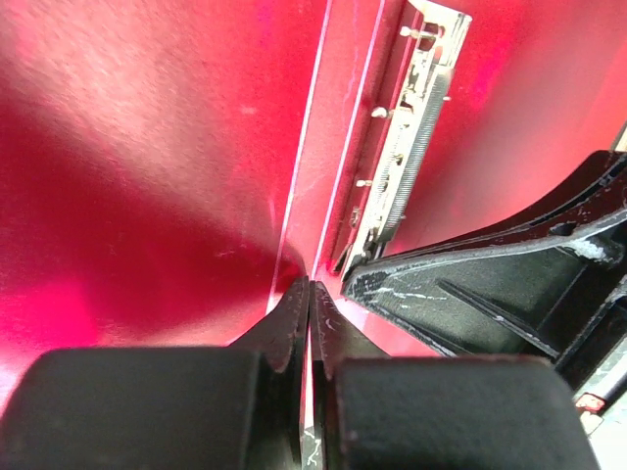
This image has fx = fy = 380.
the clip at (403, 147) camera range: 139 millimeters.
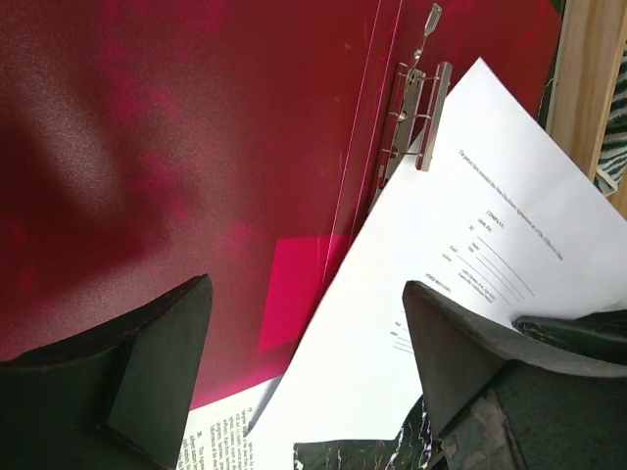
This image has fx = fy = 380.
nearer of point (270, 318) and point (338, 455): Point (270, 318).
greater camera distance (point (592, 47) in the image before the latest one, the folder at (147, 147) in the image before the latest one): Point (592, 47) in the image before the latest one.
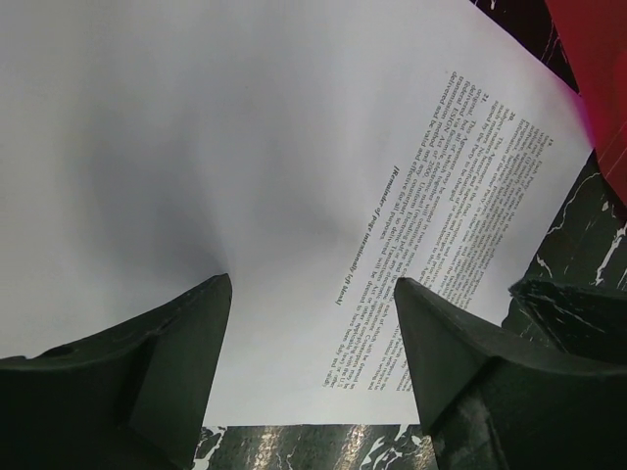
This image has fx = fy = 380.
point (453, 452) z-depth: 90 millimeters.
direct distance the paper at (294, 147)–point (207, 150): 32 millimeters.
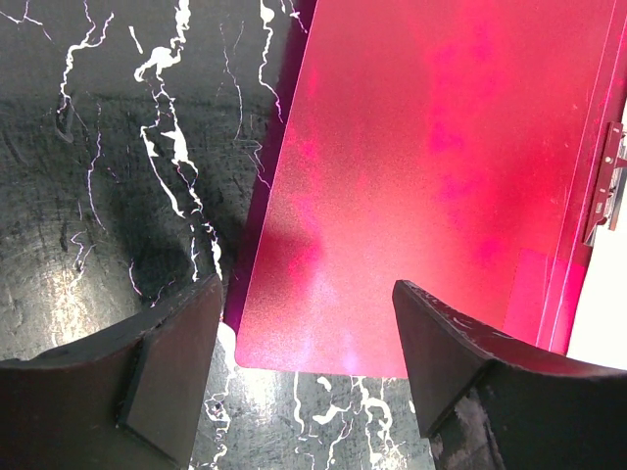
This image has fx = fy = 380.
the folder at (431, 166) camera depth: 233 millimeters.
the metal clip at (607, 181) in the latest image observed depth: 296 millimeters.
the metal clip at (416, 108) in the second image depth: 248 millimeters.
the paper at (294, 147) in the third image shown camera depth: 144 millimeters.
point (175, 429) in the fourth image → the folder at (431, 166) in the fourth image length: 196 millimeters.
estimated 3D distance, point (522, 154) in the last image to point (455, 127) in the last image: 63 millimeters.
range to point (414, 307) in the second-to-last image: 124 millimeters.
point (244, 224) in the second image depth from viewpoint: 208 millimeters.
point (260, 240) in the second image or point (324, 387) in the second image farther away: Point (324, 387) in the second image.
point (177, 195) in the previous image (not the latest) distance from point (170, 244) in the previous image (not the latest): 18 millimeters.
